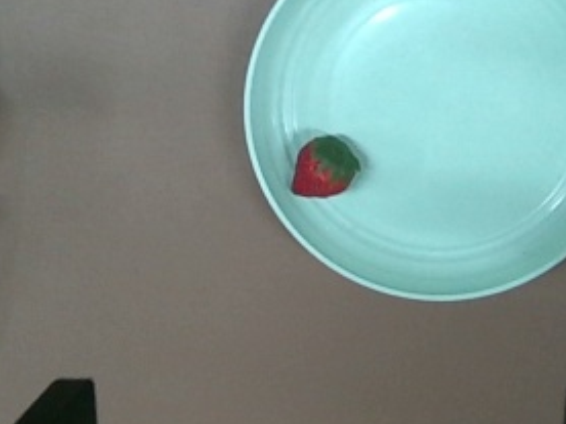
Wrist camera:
**Distance from the surface at [556, 224] to the surface at [29, 314] in cm? Return JSON.**
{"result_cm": 31.3}

**Which is nearer to the camera, would you say: the surface at [402, 412] or the surface at [511, 142]? Return JSON.**
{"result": "surface at [511, 142]"}

**Which of these two is further from the camera: the surface at [29, 314], the surface at [556, 224]? Return JSON.**
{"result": "surface at [29, 314]"}

